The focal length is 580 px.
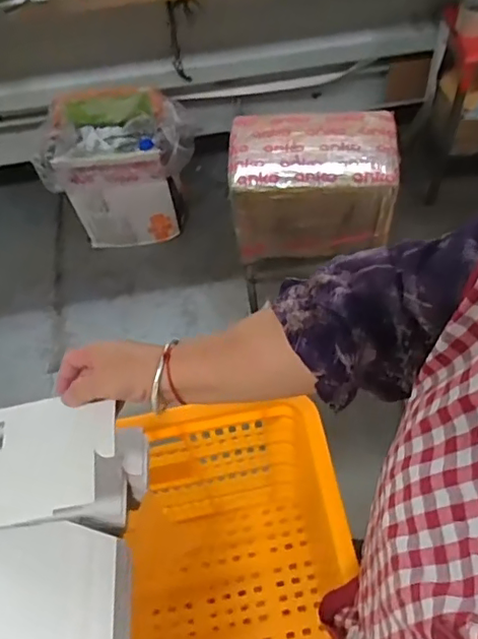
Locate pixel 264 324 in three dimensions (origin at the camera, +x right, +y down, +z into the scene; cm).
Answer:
(2.0, 0.4, 44.0)

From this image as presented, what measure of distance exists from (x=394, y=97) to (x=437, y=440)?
1.796m

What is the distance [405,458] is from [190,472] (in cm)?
52.1

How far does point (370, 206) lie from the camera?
121.9 cm

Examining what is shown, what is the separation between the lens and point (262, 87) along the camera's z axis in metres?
1.726

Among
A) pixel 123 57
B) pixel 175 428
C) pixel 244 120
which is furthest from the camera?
pixel 123 57

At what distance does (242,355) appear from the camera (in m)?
0.451

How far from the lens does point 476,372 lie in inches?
11.24

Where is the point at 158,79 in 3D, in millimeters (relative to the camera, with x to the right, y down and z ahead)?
(-218, -653, 1591)

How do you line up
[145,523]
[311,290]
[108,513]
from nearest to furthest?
1. [311,290]
2. [108,513]
3. [145,523]

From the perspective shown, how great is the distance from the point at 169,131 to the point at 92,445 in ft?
3.877

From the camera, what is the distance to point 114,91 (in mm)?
1603

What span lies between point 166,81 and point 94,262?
0.565 m

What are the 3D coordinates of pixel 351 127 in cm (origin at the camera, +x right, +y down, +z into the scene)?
(25.4, -43.1, 129.5)

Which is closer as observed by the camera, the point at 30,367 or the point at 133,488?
the point at 133,488

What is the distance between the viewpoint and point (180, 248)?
183.1 cm

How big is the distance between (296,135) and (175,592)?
0.934 metres

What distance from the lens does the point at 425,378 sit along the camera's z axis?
35.2 cm

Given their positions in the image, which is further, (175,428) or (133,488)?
(175,428)

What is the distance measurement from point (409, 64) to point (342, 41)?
0.280m

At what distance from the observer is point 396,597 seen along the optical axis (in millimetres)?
296

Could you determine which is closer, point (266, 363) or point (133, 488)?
point (266, 363)

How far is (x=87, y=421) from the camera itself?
1.690 ft
